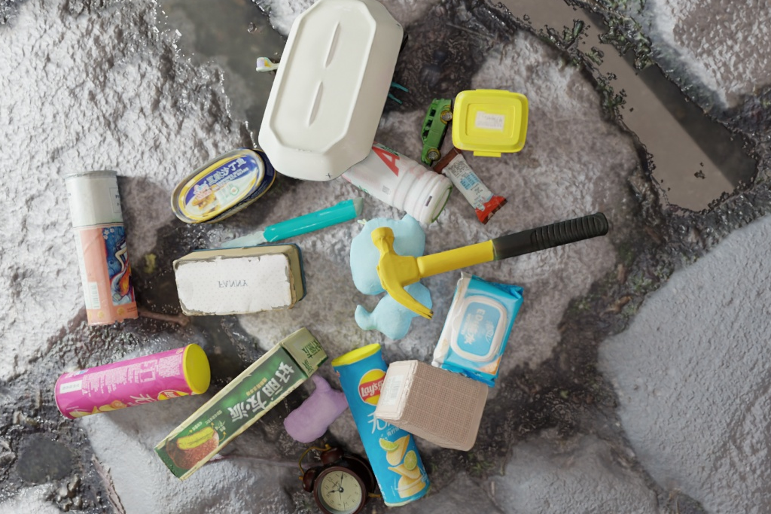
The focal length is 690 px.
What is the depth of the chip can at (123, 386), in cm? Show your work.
Opposite edges: (55, 402), (209, 365)
Actual size across the line of sight ≈ 22.8 cm
Size in the image = sqrt((209 - 55)^2 + (402 - 365)^2) = 158 px
Depth = focal length * actual size / size in the image = 690 * 22.8 / 158 = 99.6 cm
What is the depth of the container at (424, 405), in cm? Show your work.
Opposite edges: (381, 388), (480, 421)
Actual size across the line of sight ≈ 13.5 cm
Size in the image = sqrt((480 - 381)^2 + (421 - 388)^2) = 104 px
Depth = focal length * actual size / size in the image = 690 * 13.5 / 104 = 89.6 cm
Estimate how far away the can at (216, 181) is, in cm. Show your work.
Opposite edges: (175, 215), (268, 159)
Actual size across the line of sight ≈ 15.0 cm
Size in the image = sqrt((268 - 175)^2 + (215 - 159)^2) = 109 px
Depth = focal length * actual size / size in the image = 690 * 15.0 / 109 = 95.0 cm
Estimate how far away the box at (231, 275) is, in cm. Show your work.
Opposite edges: (176, 286), (304, 276)
Actual size across the line of sight ≈ 17.8 cm
Size in the image = sqrt((304 - 176)^2 + (286 - 276)^2) = 128 px
Depth = focal length * actual size / size in the image = 690 * 17.8 / 128 = 96.0 cm
